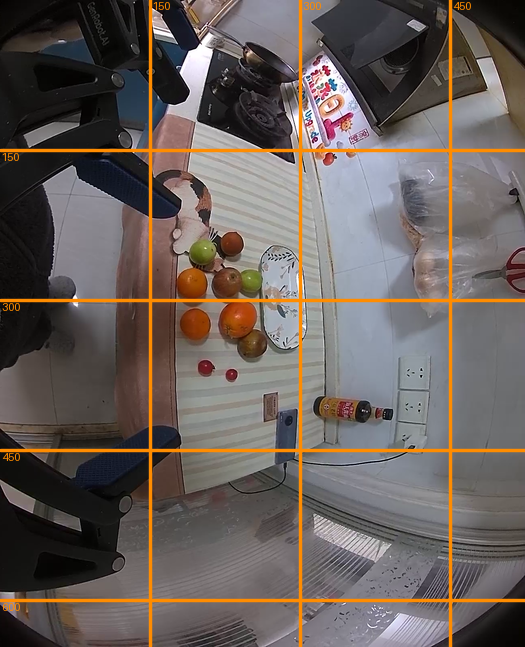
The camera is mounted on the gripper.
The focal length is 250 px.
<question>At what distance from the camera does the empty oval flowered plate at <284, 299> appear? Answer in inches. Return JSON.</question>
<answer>{"answer_in": 26.6}</answer>
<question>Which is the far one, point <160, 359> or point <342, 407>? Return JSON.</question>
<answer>{"answer": "point <342, 407>"}</answer>
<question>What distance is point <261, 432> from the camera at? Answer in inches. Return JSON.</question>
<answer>{"answer_in": 23.6}</answer>
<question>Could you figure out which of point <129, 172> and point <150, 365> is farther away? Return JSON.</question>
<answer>{"answer": "point <150, 365>"}</answer>
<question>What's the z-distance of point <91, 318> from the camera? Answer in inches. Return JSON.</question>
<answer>{"answer_in": 40.5}</answer>
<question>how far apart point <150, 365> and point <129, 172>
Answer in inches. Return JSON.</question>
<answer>{"answer_in": 17.2}</answer>
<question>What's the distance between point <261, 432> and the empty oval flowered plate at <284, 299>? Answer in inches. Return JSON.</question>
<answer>{"answer_in": 14.2}</answer>
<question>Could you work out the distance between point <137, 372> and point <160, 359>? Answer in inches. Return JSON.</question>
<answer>{"answer_in": 2.2}</answer>
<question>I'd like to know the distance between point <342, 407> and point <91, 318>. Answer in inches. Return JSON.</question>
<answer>{"answer_in": 44.0}</answer>
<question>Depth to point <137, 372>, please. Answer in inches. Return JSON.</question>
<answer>{"answer_in": 17.5}</answer>
